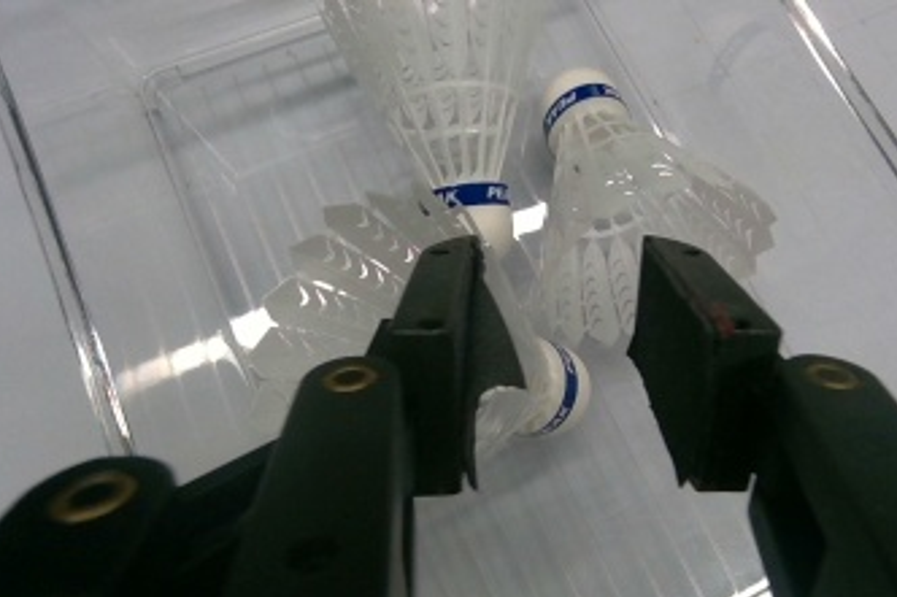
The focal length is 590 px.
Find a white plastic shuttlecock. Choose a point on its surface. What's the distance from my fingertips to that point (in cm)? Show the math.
Where the fingertips would meet: pixel (556, 299), depth ~ 10.8 cm
White plastic shuttlecock: pixel (638, 187), depth ~ 15.4 cm
Forward = object depth - fingertip depth = 15.4 - 10.8 = 4.6 cm
Right of the fingertips ~ 2.4 cm
Down from the fingertips ~ -3.2 cm
Distance = sqrt(forward**2 + right**2 + down**2) = sqrt(4.6**2 + 2.4**2 + (-3.2)**2) = 6.1 cm
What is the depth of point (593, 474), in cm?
17.2
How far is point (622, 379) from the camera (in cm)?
17.9
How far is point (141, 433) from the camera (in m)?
0.17
